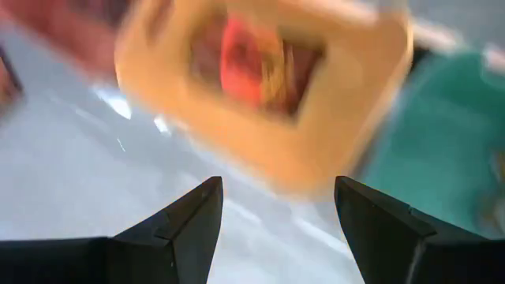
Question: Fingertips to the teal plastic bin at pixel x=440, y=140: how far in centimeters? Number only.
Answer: 19.2

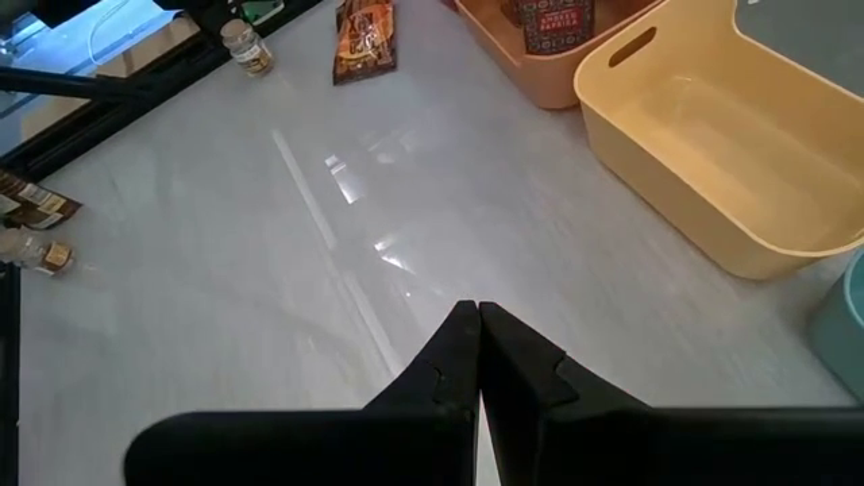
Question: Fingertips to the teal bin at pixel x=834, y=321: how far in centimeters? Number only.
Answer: 24.6

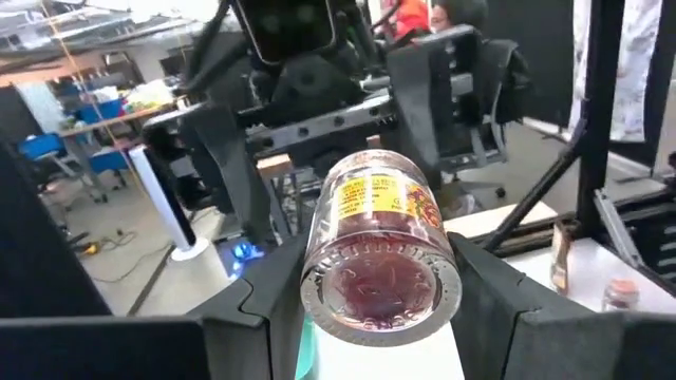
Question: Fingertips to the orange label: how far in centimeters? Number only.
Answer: 2.4

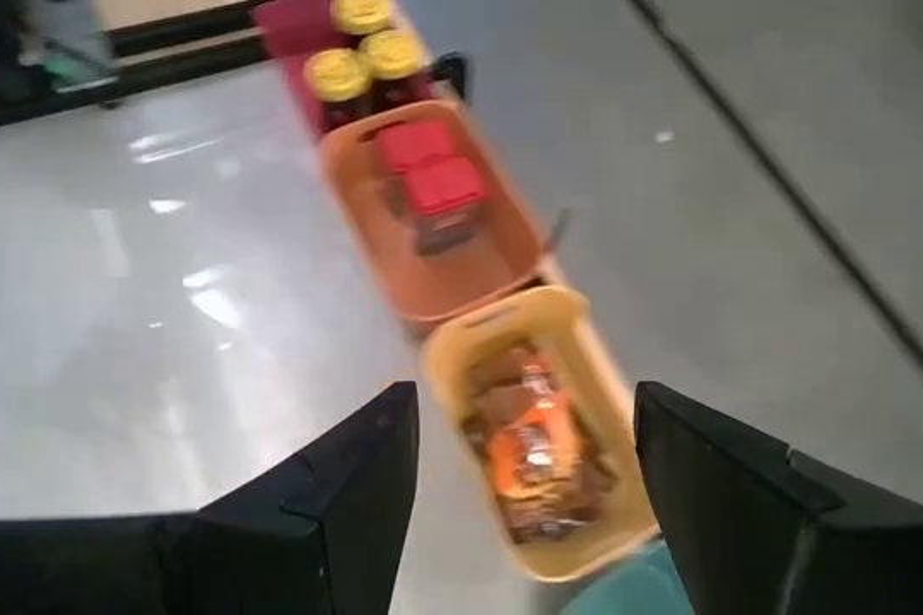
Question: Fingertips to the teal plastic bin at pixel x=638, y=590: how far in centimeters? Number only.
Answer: 40.8

